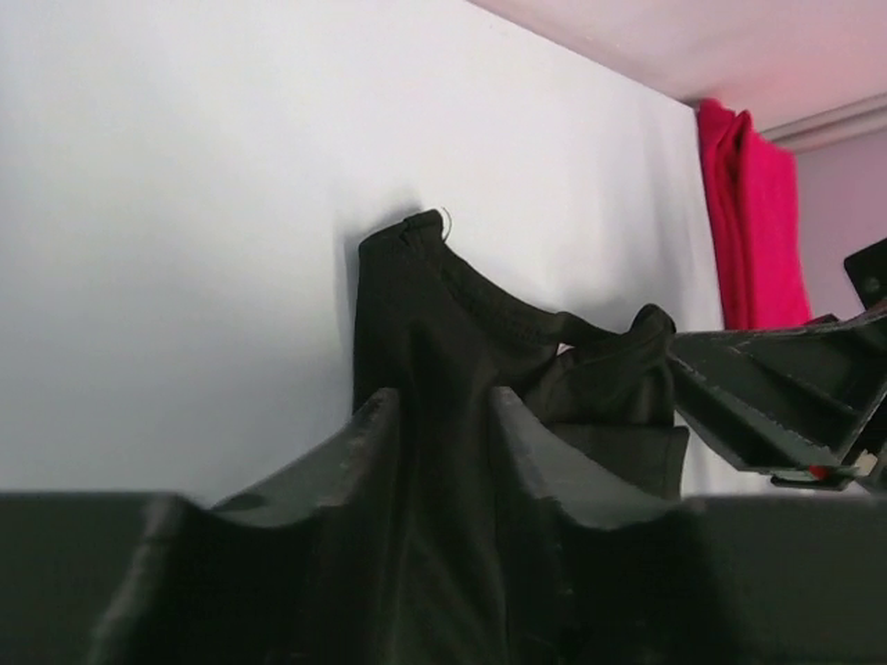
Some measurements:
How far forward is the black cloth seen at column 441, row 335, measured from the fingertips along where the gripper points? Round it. Approx. 1 inch
